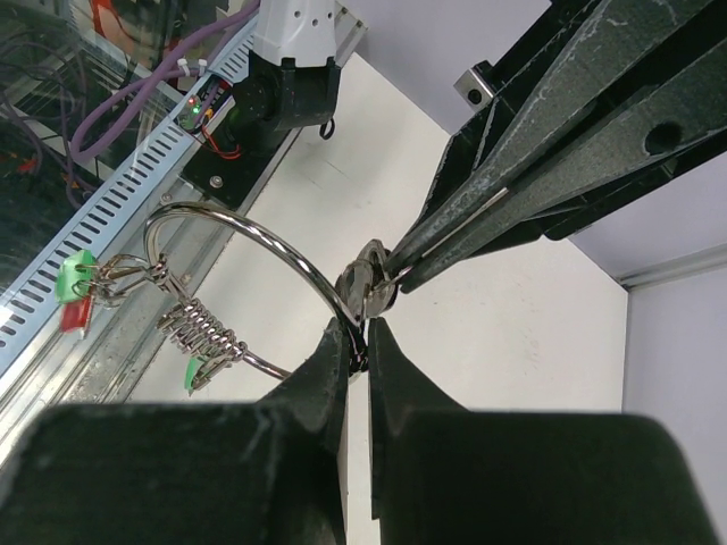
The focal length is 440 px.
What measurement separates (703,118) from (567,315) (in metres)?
0.704

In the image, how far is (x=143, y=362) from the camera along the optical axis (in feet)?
1.323

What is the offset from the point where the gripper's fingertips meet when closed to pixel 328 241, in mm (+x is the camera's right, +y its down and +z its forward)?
(-43, -60, 396)

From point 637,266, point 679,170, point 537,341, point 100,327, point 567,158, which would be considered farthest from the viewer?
point 637,266

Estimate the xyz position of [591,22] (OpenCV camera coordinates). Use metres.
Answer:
(0.060, -0.068, 0.116)

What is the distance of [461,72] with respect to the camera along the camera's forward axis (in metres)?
0.702

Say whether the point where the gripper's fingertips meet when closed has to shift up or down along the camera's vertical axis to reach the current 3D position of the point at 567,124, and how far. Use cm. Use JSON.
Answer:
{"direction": "up", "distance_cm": 6.0}

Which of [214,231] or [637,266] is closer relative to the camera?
[214,231]

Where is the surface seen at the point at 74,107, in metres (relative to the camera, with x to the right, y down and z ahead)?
(-0.290, -0.168, 0.436)

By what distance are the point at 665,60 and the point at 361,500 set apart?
472 mm

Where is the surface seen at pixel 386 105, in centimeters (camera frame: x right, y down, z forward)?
(3.3, -26.0, 67.2)

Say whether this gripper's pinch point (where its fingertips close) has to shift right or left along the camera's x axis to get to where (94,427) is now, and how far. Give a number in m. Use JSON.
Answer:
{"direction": "left", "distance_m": 0.019}

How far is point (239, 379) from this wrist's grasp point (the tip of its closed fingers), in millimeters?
329

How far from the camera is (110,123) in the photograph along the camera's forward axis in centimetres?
44.1

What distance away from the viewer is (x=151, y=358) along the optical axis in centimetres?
40.8

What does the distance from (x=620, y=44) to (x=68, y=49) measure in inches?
20.98

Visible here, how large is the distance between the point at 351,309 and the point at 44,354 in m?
0.352

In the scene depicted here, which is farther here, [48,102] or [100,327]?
[48,102]

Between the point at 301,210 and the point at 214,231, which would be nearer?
the point at 214,231

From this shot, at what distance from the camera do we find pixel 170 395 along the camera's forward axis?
40.6cm

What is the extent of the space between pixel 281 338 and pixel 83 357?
0.182 meters

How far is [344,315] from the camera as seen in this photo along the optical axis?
0.126m

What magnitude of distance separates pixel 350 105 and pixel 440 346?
14.29 inches

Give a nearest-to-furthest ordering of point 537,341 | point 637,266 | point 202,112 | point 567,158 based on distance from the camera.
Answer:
point 567,158, point 202,112, point 537,341, point 637,266

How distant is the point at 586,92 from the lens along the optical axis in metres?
0.119

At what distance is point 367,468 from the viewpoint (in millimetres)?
487

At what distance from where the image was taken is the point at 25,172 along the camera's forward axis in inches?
15.67
